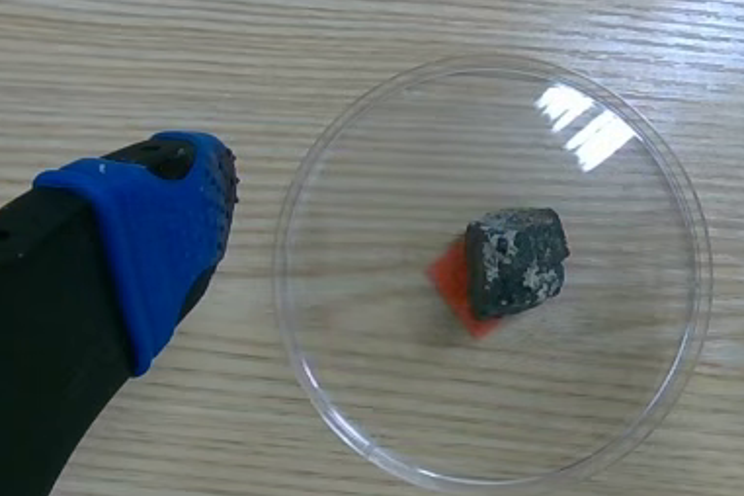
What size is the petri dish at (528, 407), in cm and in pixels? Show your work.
Real span ≈ 9.9 cm
Edges: (276, 274), (709, 274)
Apparent span = 709 - 276 = 433 px
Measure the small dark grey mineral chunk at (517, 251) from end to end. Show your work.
Real span ≈ 2.2 cm
Edges: (514, 209), (522, 312)
Apparent span = sqrt((522 - 514)^2 + (312 - 209)^2) = 103 px
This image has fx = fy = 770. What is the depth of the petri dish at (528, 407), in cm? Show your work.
Depth = focal length * real span / apparent span = 770 * 9.9 / 433 = 17.6 cm
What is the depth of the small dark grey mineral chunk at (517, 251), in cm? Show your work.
Depth = focal length * real span / apparent span = 770 * 2.2 / 103 = 16.4 cm
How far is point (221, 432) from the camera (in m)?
0.168
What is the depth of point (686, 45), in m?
0.189
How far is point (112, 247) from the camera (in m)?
0.090
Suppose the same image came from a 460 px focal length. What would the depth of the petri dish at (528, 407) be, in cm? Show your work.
Depth = focal length * real span / apparent span = 460 * 9.9 / 433 = 10.5 cm
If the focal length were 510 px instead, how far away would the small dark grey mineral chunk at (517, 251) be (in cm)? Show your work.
Depth = focal length * real span / apparent span = 510 * 2.2 / 103 = 10.9 cm
